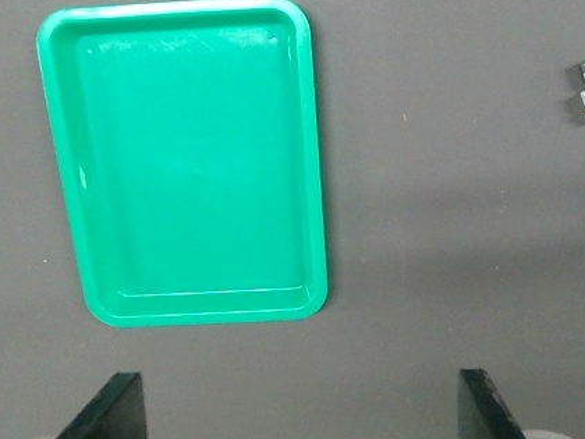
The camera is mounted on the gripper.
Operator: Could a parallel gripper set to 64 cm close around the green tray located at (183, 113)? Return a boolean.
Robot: true
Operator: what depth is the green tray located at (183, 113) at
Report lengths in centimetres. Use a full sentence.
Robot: The depth of the green tray located at (183, 113) is 55.3 cm.
